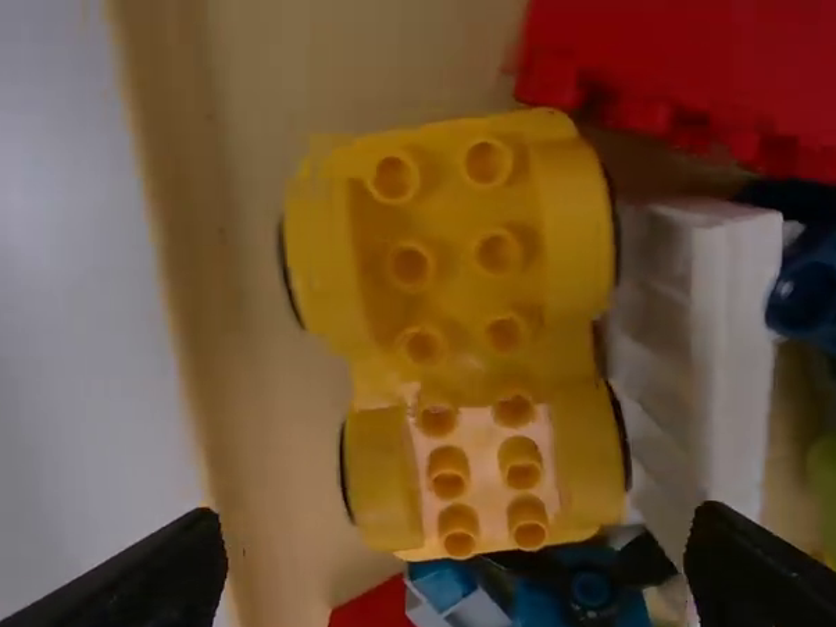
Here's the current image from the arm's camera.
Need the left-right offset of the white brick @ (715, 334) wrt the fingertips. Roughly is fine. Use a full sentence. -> The left-right offset of the white brick @ (715, 334) with respect to the end effector is 2 inches right.
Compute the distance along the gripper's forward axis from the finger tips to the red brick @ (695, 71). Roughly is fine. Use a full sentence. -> The approach-axis offset between the TCP and the red brick @ (695, 71) is 1 inch.
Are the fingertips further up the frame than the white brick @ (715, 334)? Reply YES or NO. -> NO.
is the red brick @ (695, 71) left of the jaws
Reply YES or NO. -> NO
